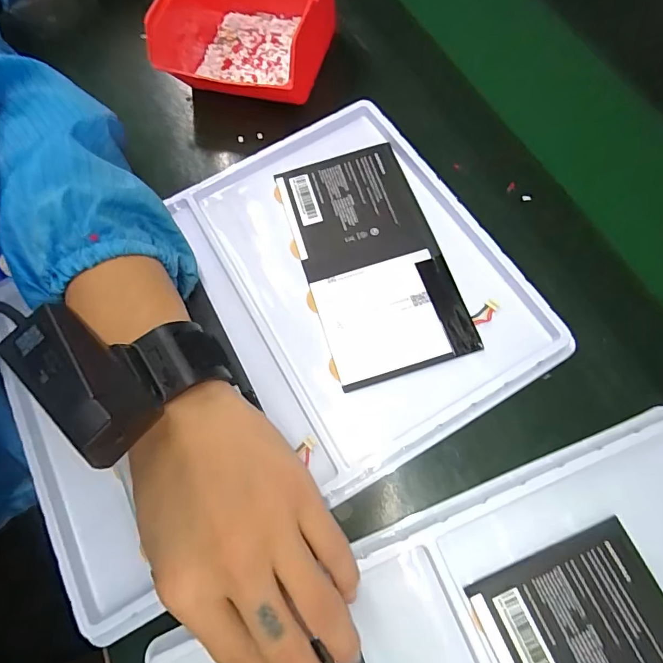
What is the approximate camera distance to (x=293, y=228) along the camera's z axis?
311 mm

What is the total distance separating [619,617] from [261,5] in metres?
0.549

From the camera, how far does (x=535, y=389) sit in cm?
27.2

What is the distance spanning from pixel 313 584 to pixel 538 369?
17.5 cm

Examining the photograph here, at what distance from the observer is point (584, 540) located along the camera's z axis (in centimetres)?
23.0

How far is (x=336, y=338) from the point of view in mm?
279

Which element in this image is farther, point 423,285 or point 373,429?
point 423,285

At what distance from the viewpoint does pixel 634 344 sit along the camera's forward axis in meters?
0.275

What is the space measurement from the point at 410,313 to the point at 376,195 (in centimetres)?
9.4

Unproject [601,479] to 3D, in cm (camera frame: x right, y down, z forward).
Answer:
(14.9, 8.2, 23.6)

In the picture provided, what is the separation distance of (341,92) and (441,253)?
0.197 metres

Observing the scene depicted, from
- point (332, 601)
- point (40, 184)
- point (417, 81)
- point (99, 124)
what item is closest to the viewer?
point (332, 601)

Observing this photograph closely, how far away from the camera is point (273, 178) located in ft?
1.073

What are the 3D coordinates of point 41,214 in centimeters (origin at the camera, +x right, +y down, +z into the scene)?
(-14.7, -5.9, 21.8)

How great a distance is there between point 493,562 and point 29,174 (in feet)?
1.043

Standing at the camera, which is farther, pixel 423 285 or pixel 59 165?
pixel 423 285

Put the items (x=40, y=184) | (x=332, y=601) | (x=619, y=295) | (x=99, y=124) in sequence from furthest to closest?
1. (x=619, y=295)
2. (x=99, y=124)
3. (x=40, y=184)
4. (x=332, y=601)

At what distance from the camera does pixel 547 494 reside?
236mm

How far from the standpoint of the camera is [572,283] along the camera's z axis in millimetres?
300

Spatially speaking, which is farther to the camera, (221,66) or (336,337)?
(221,66)

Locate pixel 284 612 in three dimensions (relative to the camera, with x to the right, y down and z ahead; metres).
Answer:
(-0.020, 0.121, 0.184)

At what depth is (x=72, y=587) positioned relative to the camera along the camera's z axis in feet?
0.759

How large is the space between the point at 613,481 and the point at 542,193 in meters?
0.199
